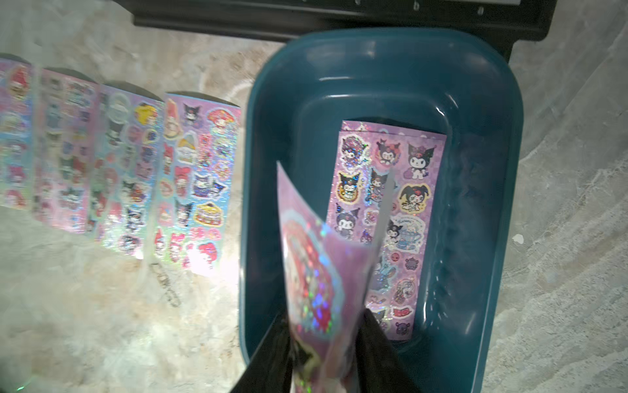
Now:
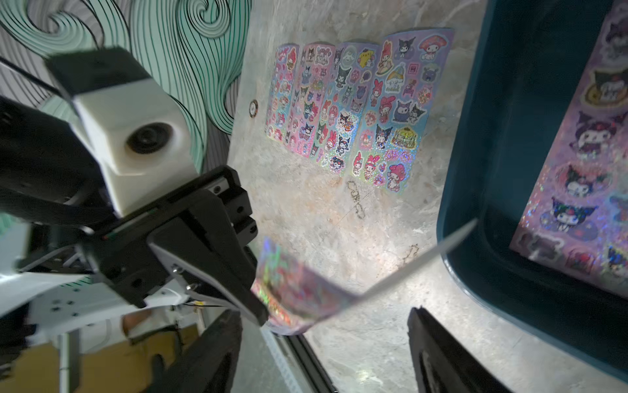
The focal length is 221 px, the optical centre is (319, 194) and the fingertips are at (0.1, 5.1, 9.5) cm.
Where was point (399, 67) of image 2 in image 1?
[189, 135]
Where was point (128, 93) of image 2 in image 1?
out of view
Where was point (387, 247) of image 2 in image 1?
[211, 333]
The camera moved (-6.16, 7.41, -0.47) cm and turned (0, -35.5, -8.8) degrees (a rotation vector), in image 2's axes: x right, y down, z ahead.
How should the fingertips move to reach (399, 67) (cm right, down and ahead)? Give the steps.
Same point in image 1: (189, 135)
Lens distortion: small, but non-square pixels can throw off triangulation
Depth by eye ≈ 25.6 cm
Right of the camera ≈ 9.3 cm
Down from the camera ≈ -13.7 cm
Offset = (right, down, depth) − fingertips = (9.3, -13.7, 25.6) − (0.1, 5.1, 9.5) = (9.2, -18.8, 16.1) cm
Between the fingers? no
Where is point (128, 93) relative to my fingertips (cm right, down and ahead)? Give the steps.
Same point in image 1: out of view, so can't triangulate
Depth by eye ≈ 10.4 cm
Right of the camera ≈ -9.0 cm
Down from the camera ≈ -4.4 cm
Offset = (right, down, depth) − fingertips = (-9.0, -4.4, 10.4) − (0.1, 5.1, 9.5) = (-9.1, -9.5, 0.9) cm
Between the fingers? no
